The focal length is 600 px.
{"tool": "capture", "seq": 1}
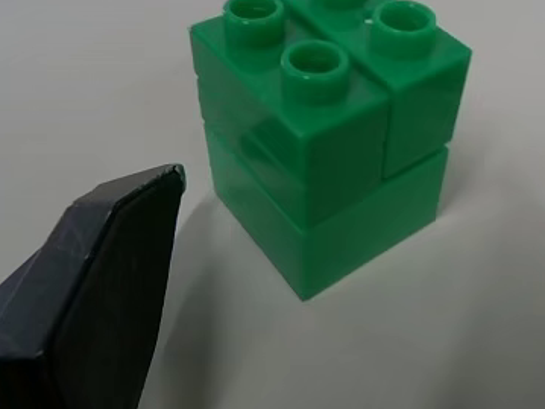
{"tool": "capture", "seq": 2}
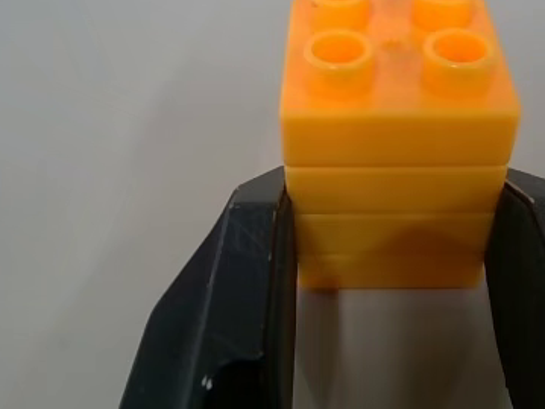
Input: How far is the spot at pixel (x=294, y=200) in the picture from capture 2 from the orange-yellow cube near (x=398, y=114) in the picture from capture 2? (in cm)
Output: 2.1
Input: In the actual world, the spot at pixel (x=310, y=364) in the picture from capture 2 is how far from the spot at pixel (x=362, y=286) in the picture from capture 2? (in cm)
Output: 1.4
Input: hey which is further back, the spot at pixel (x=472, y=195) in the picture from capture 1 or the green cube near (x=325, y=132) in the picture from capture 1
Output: spot at pixel (x=472, y=195) in the picture from capture 1
